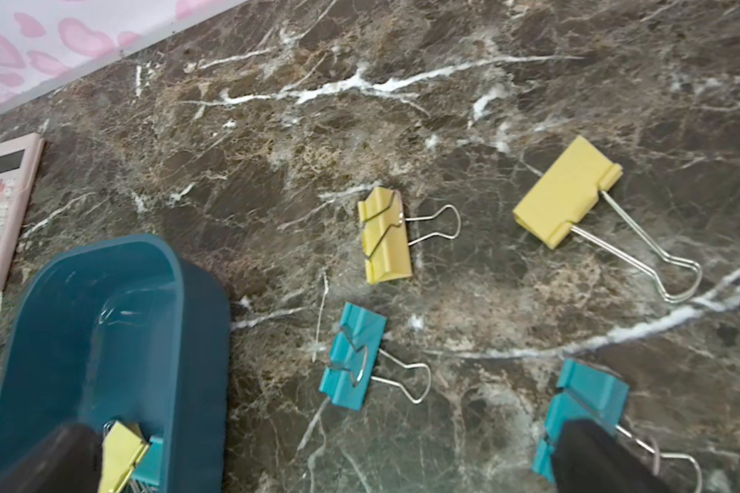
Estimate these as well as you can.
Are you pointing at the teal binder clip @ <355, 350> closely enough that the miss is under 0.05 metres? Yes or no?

no

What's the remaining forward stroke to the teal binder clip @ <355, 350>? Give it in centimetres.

Approx. 13.7 centimetres.

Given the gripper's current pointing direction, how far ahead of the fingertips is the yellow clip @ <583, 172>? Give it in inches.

About 6.3 inches.

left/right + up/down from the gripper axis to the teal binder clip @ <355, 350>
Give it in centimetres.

Shift 1.9 centimetres to the right and 11.1 centimetres down.

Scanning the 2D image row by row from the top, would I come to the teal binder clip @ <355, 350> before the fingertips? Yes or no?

Yes.

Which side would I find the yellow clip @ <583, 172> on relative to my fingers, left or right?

It's right for the yellow clip @ <583, 172>.

